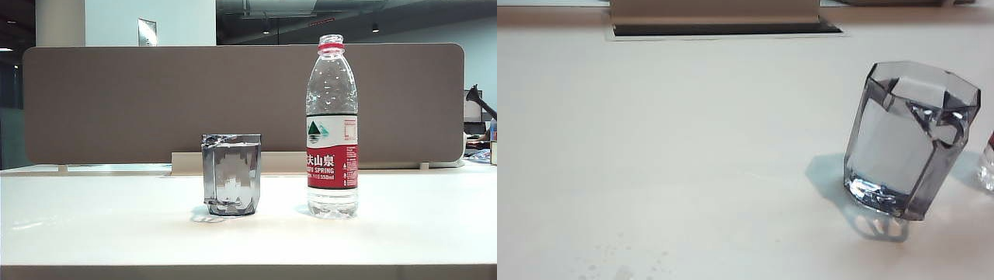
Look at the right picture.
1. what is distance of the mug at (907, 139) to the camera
29.8 centimetres
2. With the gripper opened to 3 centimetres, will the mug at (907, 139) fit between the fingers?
Nope
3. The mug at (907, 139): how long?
12.1 centimetres
